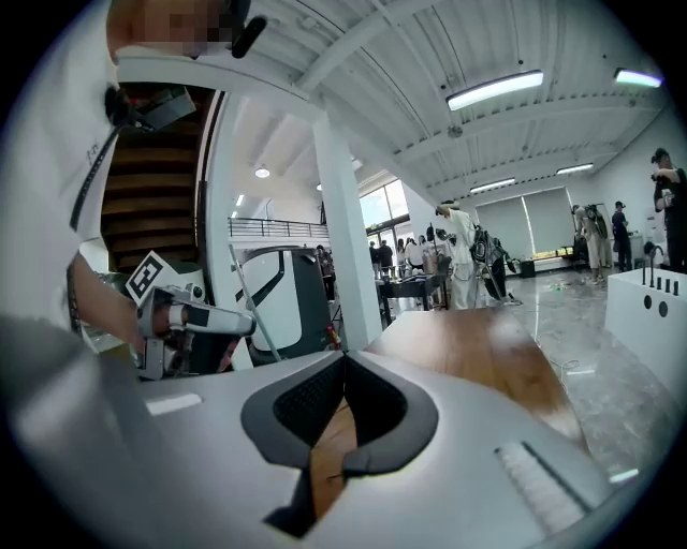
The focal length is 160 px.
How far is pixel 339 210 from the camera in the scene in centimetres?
120.2

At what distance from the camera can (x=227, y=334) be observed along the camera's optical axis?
0.150m

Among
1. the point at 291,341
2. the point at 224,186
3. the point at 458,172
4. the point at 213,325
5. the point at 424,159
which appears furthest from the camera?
the point at 458,172

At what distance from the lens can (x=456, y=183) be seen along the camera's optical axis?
3285 mm

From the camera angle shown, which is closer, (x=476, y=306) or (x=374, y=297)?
(x=374, y=297)

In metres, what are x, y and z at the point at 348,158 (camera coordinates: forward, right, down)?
(1.295, 0.025, -1.026)

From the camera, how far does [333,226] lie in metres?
1.274

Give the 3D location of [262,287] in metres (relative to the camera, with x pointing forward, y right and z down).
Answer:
(1.150, -0.633, 0.129)

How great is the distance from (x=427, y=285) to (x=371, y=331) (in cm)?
68.5

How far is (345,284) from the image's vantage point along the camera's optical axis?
125.4cm

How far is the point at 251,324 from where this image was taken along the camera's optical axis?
0.167 meters

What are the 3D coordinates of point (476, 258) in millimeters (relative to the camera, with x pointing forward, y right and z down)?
(1540, 1475, -137)

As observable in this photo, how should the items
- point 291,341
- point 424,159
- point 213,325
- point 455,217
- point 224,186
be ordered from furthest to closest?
point 424,159 → point 455,217 → point 291,341 → point 224,186 → point 213,325

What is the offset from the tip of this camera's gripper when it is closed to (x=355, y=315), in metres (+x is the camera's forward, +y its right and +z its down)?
(1.107, 0.085, 0.291)

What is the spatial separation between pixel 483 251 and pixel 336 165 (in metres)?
1.784

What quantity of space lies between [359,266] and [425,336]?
698 mm

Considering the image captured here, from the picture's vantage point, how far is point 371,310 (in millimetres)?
1236

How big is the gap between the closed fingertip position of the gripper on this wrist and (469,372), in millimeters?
452

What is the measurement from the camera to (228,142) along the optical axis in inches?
30.20

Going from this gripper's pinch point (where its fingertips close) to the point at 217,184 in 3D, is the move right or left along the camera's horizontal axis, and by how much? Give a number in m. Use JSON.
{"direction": "left", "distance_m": 0.748}

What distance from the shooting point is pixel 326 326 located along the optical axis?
139.7 cm

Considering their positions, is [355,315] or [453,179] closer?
[355,315]

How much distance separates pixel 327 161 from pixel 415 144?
6.105 feet

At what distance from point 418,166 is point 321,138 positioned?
7.733 feet

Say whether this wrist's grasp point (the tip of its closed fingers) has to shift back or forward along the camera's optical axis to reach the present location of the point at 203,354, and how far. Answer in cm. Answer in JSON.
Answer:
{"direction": "forward", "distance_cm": 3.7}

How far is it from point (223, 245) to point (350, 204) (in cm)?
92.1

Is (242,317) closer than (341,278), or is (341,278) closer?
(242,317)
